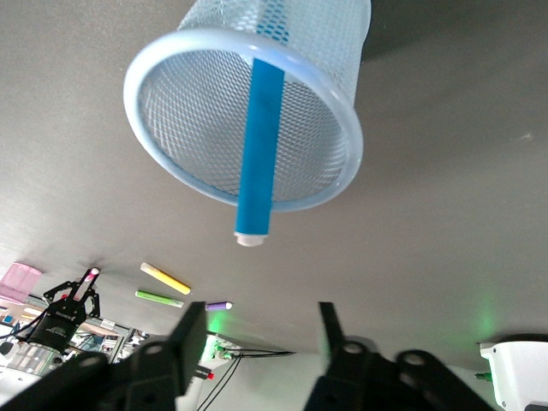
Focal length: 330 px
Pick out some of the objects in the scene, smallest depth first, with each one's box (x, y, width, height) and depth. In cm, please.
blue marker: [235, 59, 49, 188]; 12.3 cm
white mesh cup: [124, 0, 247, 211]; 14.9 cm
yellow marker: [140, 263, 51, 32]; 72.0 cm
purple marker: [206, 301, 27, 10]; 76.4 cm
green marker: [135, 290, 48, 17]; 88.2 cm

